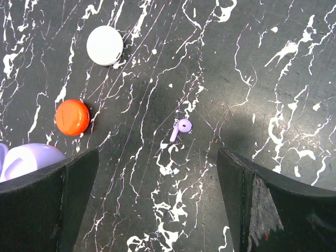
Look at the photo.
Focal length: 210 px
Judging from the image, how far is the case located at (x=26, y=160) from the white puck located at (x=105, y=45)? Measure in cm. Answer: 20.1
Give me the range from the camera to the case located at (x=26, y=160). Measure in cm. Answer: 9.6
Is the gap between the camera and the surface at (x=238, y=188) smaller than 30 cm? Answer: Yep.
Between the surface at (x=60, y=139) and the surface at (x=199, y=140), what's closest to the camera? Answer: surface at (x=199, y=140)
